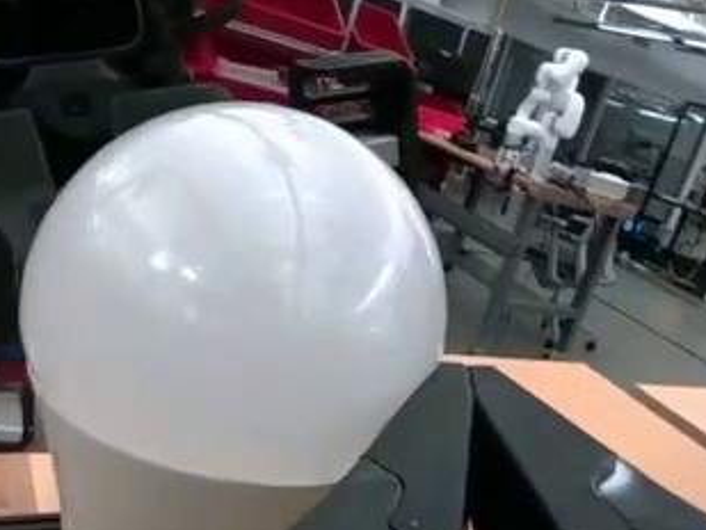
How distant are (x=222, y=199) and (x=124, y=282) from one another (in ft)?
0.06

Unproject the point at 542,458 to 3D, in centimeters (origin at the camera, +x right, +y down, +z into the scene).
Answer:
(1.9, 1.9, 7.3)

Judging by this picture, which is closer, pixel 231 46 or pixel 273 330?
pixel 273 330

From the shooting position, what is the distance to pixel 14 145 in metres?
0.18

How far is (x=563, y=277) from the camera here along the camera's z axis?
3.70m

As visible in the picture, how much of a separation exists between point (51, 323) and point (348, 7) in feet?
11.85

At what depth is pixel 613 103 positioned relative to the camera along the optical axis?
5610mm

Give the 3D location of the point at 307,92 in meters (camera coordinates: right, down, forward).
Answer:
(-0.014, -0.053, 0.228)

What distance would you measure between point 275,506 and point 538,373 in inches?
48.64

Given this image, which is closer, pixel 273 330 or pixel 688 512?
pixel 688 512

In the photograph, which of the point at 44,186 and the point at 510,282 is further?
the point at 510,282

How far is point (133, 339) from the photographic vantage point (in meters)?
0.09

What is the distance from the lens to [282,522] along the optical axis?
0.09 m

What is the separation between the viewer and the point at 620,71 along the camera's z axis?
5622 millimetres

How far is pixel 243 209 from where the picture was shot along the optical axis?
0.10 meters

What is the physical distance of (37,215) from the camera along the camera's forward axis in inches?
6.80

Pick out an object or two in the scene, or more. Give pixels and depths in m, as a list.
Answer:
- lightbulb (234,295): 0.094 m

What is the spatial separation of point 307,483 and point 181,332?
0.03m
